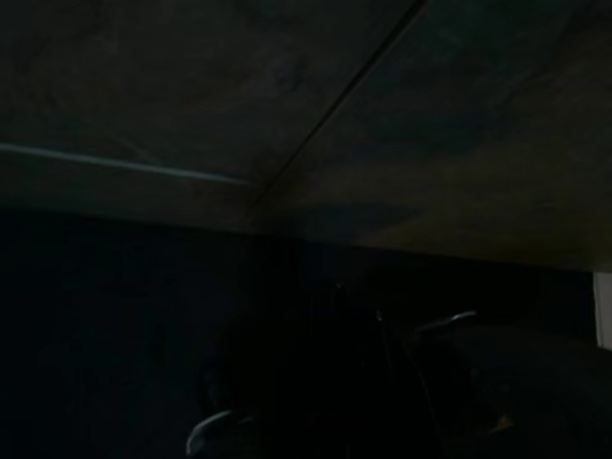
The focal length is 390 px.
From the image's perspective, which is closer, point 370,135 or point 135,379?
point 370,135

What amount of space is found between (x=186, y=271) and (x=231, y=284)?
0.257 feet

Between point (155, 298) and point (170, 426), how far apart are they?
0.20 metres

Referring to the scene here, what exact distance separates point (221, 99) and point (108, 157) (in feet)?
0.50

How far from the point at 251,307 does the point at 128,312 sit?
0.20 meters

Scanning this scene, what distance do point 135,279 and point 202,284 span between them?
10.5 centimetres

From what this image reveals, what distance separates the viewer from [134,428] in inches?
23.12

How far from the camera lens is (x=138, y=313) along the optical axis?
1.997 ft

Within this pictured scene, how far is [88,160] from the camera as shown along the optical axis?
12.81 inches

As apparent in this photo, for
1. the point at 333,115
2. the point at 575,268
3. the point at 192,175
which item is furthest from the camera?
the point at 575,268

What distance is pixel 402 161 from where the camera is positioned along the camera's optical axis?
0.30m

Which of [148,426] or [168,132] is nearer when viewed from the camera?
[168,132]

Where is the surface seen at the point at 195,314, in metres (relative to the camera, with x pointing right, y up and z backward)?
(-0.196, -0.138, -0.639)

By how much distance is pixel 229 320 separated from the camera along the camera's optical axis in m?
0.66

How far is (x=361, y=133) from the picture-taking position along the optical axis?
25.5cm

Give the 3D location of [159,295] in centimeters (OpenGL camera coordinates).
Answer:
(-25.1, -10.5, -62.2)

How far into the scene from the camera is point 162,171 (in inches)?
13.89

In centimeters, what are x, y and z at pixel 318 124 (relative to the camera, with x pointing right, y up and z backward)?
(0.4, 6.9, -24.6)

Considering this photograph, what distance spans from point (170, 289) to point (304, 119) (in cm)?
48.0

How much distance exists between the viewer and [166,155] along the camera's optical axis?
12.24 inches

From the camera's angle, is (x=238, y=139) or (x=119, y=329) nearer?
(x=238, y=139)

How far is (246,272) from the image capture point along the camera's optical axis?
0.67 metres

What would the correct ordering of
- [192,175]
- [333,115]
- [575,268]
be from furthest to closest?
[575,268] → [192,175] → [333,115]
